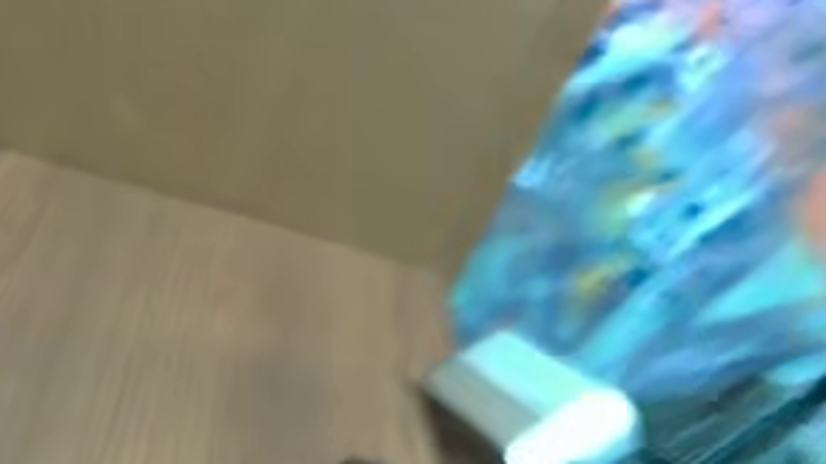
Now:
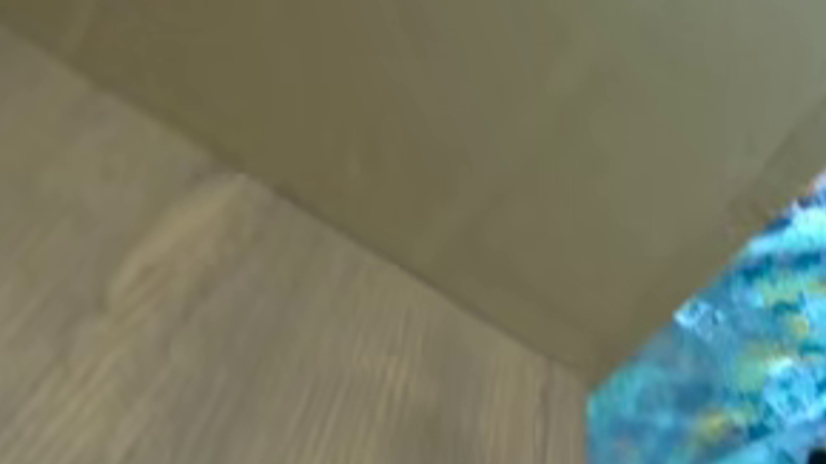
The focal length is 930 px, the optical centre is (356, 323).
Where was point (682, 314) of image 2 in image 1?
[522, 177]
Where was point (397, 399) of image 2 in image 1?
[226, 356]
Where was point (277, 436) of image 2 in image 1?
[85, 439]
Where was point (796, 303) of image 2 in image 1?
[635, 134]
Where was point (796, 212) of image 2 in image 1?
[605, 37]
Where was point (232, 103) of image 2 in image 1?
out of view
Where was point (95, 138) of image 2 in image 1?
out of view
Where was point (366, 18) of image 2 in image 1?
out of view
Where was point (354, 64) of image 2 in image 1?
out of view
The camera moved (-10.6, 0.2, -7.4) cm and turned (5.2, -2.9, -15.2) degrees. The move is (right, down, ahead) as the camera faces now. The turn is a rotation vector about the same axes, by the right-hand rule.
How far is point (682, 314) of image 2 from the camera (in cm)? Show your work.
In image 1: (522, 177)
Lens distortion: small
Without the rotation = (522, 177) rotated by (-5.2, 2.9, 15.2) degrees = (591, 315)
Shift in x = 591 - 682 = -91 px
Pixels from centre = 591 - 356 = 235 px
Depth = (focal length × move right - pixels from centre × move ahead) / shift = (930 × (-10.6) - 235 × (-7.4)) / (-91) = (-9858 - (-1739)) / (-91) = -8119 / (-91) = 89.2 cm
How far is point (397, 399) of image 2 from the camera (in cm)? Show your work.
In image 1: (226, 356)
Lens distortion: small
Without the rotation = (226, 356) rotated by (-5.2, 2.9, 15.2) degrees = (257, 410)
Shift in x = 257 - 397 = -140 px
Pixels from centre = 257 - 356 = -99 px
Depth = (focal length × move right - pixels from centre × move ahead) / shift = (930 × (-10.6) - (-99) × (-7.4)) / (-140) = (-9858 - 732.6) / (-140) = -10590.6 / (-140) = 75.6 cm
